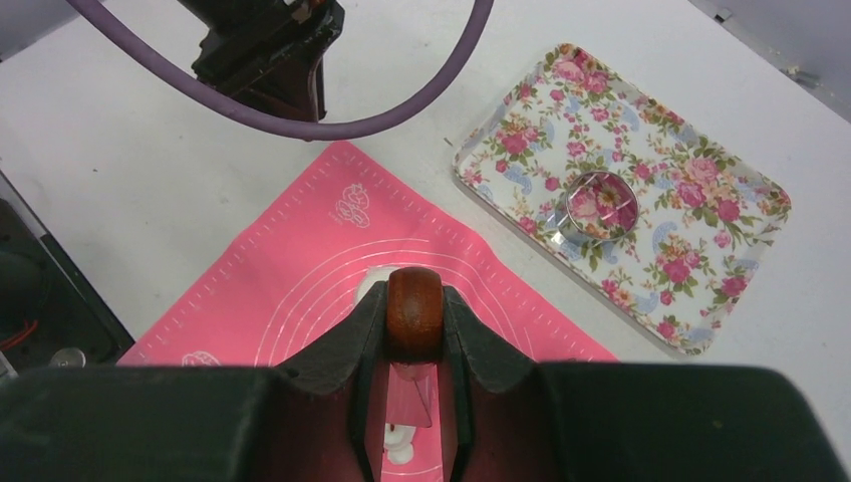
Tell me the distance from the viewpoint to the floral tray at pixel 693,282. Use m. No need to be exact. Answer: 0.42 meters
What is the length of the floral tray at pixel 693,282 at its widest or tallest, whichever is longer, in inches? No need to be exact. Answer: 12 inches
